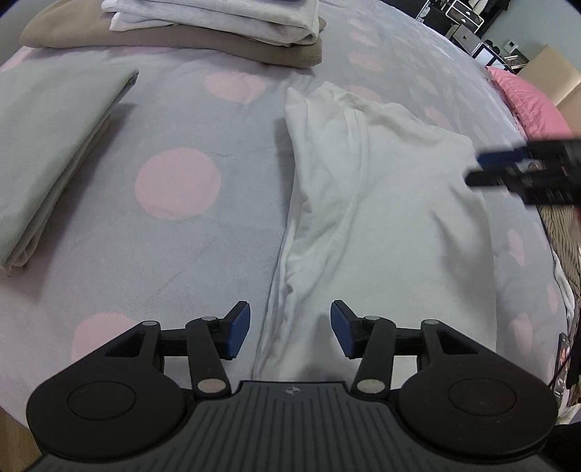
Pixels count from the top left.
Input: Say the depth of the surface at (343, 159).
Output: 228 mm
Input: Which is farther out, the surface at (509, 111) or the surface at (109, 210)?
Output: the surface at (509, 111)
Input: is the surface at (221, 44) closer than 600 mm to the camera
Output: yes
